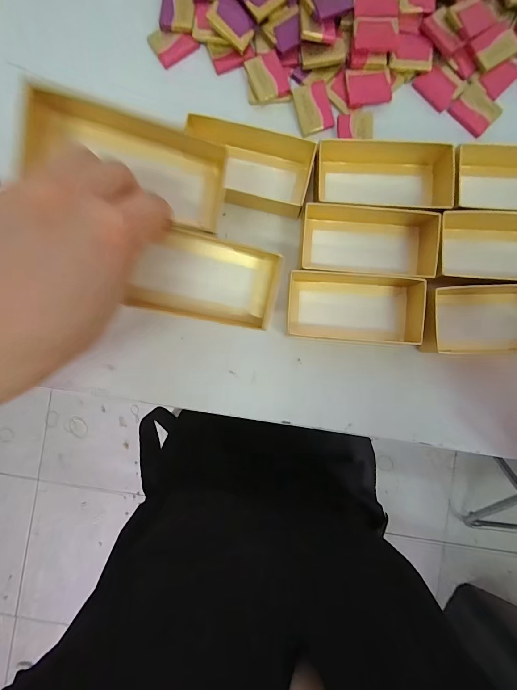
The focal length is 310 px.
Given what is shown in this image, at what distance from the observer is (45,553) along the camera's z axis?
3.195 ft

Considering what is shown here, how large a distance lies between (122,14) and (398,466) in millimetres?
1180

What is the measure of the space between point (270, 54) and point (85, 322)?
30.1 centimetres

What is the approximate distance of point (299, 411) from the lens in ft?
0.948

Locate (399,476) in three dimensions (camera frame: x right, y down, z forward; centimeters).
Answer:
(46.5, 43.1, 100.6)

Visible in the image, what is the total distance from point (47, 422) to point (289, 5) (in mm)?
1177

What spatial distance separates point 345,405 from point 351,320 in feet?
0.266

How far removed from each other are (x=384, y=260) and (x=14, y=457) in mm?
1265

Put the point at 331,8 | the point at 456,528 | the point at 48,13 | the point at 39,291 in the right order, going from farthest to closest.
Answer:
the point at 456,528 → the point at 48,13 → the point at 331,8 → the point at 39,291

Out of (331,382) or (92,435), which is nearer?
(331,382)

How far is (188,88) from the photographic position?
1.231 feet

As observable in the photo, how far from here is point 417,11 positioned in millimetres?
274

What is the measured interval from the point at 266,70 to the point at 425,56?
0.476 ft

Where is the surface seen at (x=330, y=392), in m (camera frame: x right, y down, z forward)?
(0.068, 0.045, 0.290)

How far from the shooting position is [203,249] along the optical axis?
0.222 metres

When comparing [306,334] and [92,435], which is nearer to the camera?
[306,334]

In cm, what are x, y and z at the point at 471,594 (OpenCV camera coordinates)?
(68.1, 79.9, 97.9)

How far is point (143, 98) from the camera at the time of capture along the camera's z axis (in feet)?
1.213

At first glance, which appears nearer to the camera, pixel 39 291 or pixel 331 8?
pixel 39 291

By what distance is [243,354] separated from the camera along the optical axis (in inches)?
11.34

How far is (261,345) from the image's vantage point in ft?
0.938

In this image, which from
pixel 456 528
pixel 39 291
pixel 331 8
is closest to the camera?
pixel 39 291

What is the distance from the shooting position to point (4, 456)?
1010 mm
